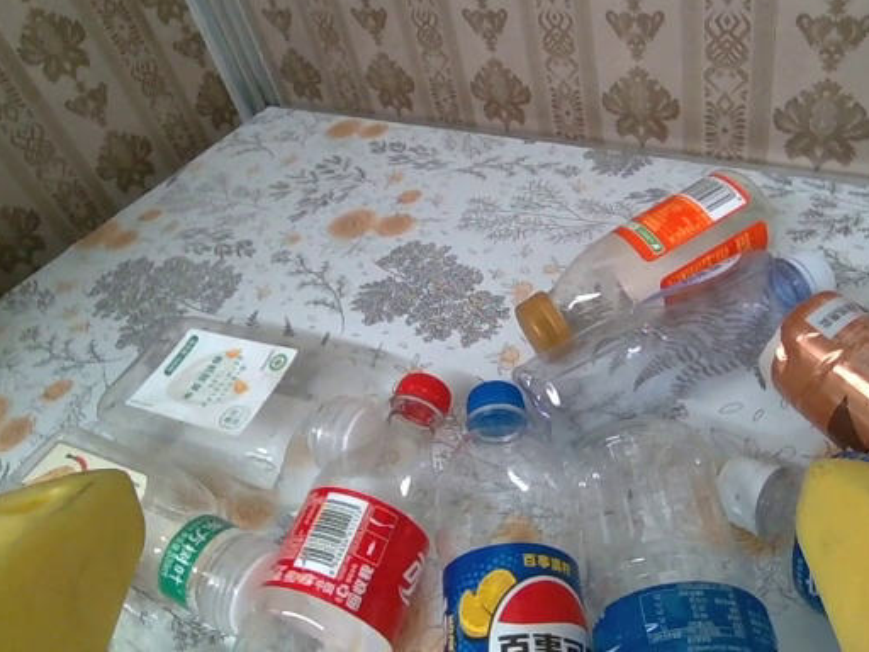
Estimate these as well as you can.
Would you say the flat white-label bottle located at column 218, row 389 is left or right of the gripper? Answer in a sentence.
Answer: To bring the tool in line with the flat white-label bottle located at column 218, row 389, nudge it left.
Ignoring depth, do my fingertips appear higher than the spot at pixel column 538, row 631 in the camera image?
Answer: Yes.
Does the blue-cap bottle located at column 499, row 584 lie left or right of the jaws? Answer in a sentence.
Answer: To bring the tool in line with the blue-cap bottle located at column 499, row 584, nudge it right.
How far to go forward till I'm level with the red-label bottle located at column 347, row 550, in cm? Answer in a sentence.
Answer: Ignoring sideways offset, the red-label bottle located at column 347, row 550 is ahead of the fingertips along the gripper's pointing direction by 12.2 centimetres.
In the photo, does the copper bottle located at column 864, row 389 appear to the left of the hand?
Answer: No.
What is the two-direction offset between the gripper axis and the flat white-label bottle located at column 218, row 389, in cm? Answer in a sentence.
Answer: The in-plane displacement from the gripper axis to the flat white-label bottle located at column 218, row 389 amounts to 13.6 centimetres to the left and 16.0 centimetres down.
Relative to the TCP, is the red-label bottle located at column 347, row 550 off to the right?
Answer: No.
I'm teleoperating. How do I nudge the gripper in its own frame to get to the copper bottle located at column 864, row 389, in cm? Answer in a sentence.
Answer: The TCP reaches the copper bottle located at column 864, row 389 after a tool-frame translation of 17.1 centimetres to the right, 10.2 centimetres down and 15.6 centimetres forward.
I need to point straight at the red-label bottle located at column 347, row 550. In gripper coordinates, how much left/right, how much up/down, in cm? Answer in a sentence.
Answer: The sideways and vertical offset from the gripper's axis to the red-label bottle located at column 347, row 550 is 4.7 centimetres to the left and 15.6 centimetres down.
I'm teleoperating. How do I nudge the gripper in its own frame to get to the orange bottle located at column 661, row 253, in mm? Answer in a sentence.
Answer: The TCP reaches the orange bottle located at column 661, row 253 after a tool-frame translation of 113 millimetres to the right, 90 millimetres down and 264 millimetres forward.
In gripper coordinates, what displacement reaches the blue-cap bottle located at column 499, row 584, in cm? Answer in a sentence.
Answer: The fingertips will meet the blue-cap bottle located at column 499, row 584 after a gripper-frame move of 1.4 centimetres to the right, 14.6 centimetres down and 9.8 centimetres forward.
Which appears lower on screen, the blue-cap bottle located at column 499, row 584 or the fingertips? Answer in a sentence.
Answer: In the photo, the blue-cap bottle located at column 499, row 584 appears lower than the fingertips.
